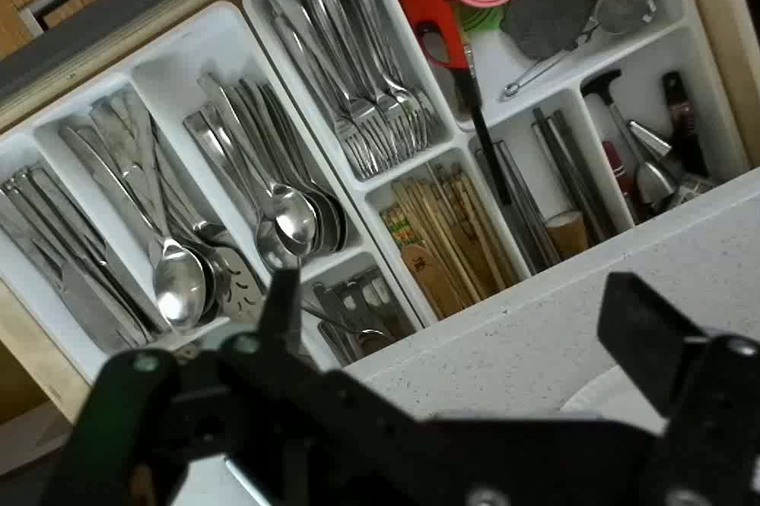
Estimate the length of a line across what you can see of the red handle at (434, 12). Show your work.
Real size ≈ 4.0 cm
Edges: (409, 23), (450, 6)
Size in the image = √((450 - 409)² + (23 - 6)²) = 44 px
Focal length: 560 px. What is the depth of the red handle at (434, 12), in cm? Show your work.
Depth = focal length × real size / size in the image = 560 × 4.0 / 44 = 50.9 cm
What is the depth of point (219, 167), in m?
0.592
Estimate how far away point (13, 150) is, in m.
0.576
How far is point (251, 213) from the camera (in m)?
0.606
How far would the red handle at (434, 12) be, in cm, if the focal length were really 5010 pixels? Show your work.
Depth = focal length × real size / size in the image = 5010 × 4.0 / 44 = 455.5 cm
